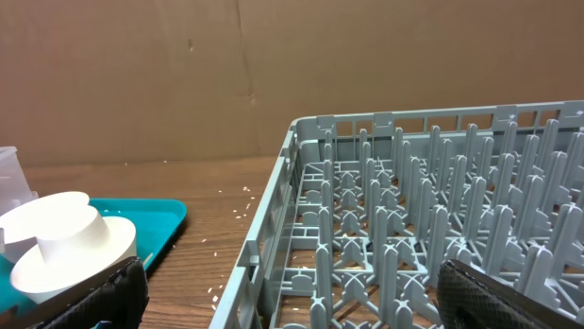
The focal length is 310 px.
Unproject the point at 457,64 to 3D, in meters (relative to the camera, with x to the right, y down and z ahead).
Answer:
(0.291, -0.176, 0.536)

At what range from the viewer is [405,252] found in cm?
32.7

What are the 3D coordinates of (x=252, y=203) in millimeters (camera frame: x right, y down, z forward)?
(-63, 62, 489)

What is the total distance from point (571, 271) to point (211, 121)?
0.579 metres

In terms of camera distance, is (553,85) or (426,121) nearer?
(426,121)

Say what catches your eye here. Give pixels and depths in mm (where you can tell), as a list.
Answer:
- cup [61,233]: 303 mm
- rack [406,201]

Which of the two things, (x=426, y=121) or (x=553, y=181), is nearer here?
(x=553, y=181)

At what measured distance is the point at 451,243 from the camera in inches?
12.58

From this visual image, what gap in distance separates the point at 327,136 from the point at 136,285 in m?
0.423

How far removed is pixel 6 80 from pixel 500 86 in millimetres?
978

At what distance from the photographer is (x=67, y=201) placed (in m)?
0.448

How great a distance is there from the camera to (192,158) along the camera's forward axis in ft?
2.188

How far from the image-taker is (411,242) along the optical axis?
0.350 m

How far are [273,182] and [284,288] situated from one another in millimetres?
106

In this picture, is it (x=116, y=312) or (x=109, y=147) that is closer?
(x=116, y=312)

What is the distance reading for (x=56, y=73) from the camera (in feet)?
2.007

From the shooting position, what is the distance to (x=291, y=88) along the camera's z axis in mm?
580

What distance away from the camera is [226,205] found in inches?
19.32
